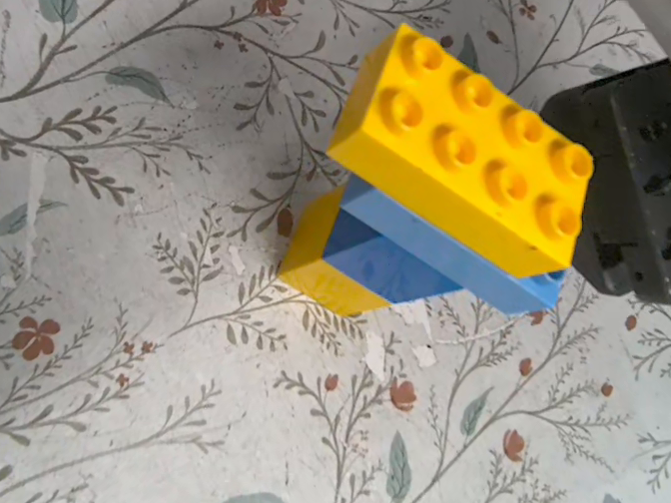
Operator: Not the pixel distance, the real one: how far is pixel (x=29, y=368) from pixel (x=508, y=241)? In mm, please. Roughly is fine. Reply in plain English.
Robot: The estimated distance from pixel (x=508, y=241) to pixel (x=29, y=368) is 153mm.
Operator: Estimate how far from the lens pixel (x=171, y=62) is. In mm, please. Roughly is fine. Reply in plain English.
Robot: Pixel (x=171, y=62) lies at roughly 257mm from the camera.
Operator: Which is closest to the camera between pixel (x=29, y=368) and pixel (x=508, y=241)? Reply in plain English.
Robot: Pixel (x=29, y=368) and pixel (x=508, y=241) differ in depth, and the closer of them is pixel (x=508, y=241).
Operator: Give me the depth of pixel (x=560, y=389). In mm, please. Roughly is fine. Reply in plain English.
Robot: The z-distance from the camera to pixel (x=560, y=389) is 326mm.
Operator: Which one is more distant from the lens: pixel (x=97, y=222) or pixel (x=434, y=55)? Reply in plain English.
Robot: Of pixel (x=97, y=222) and pixel (x=434, y=55), the more remote from the camera is pixel (x=97, y=222).
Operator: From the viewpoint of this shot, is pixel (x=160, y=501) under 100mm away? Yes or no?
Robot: no
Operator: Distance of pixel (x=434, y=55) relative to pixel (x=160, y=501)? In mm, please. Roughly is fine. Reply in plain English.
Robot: From pixel (x=160, y=501) to pixel (x=434, y=55) it is 162mm.
